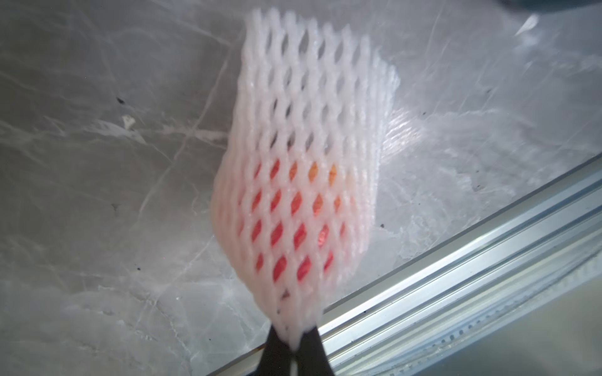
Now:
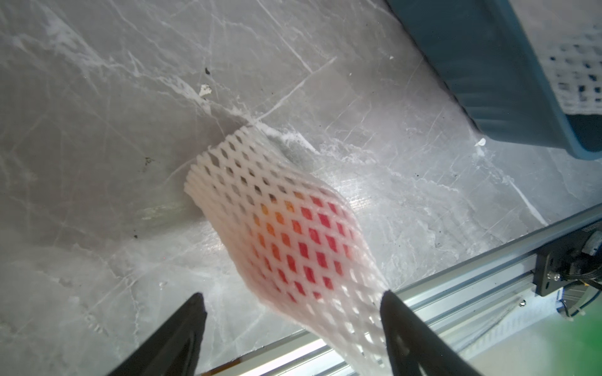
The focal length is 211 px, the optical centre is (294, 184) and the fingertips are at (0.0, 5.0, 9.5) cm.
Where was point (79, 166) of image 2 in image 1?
[67, 229]
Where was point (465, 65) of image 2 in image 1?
out of view
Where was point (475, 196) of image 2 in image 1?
[530, 108]
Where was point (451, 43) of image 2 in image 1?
out of view
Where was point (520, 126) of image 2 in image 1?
out of view
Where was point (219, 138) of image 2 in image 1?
[165, 162]
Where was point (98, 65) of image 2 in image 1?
[29, 140]
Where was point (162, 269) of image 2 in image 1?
[173, 288]
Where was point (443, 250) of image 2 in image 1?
[487, 192]
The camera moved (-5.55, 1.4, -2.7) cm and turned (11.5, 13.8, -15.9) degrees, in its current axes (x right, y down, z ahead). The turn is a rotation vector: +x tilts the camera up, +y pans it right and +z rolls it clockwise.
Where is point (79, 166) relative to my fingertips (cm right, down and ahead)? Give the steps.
In image 1: (67, 229)
Lens distortion: small
Without the rotation = (67, 229) rotated by (-11.5, -13.8, 15.9) degrees = (-114, 199)
Disparity in x = -114 - 79 = -193 px
Pixels from centre = -114 - 294 = -408 px
Depth = (focal length * move right - pixels from centre * move ahead) / disparity = (211 * (-5.55) - (-408) * (-2.7)) / (-193) = (-1171.05 - 1101.6) / (-193) = -2272.65 / (-193) = 11.8 cm
Right of the camera = (x - centre x) * depth / focal length = (79 - 294) * 11.8 / 211 = -12.0 cm
Down from the camera = (y - centre y) * depth / focal length = (166 - 184) * 11.8 / 211 = -1.0 cm
Offset = (right, down, depth) - fingertips = (-12.0, -1.0, 11.8) - (0.0, 5.0, 9.5) = (-12.0, -6.0, 2.3) cm
Between the fingers? no
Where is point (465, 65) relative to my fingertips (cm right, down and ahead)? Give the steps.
In image 1: out of view, so can't triangulate
Depth by eye: about 13.4 cm
Right of the camera: about 10.9 cm
Down from the camera: about -7.1 cm
Offset = (right, down, depth) - fingertips = (10.9, -7.1, 13.4) - (0.0, 5.0, 9.5) = (10.9, -12.1, 3.9) cm
Between the fingers? no
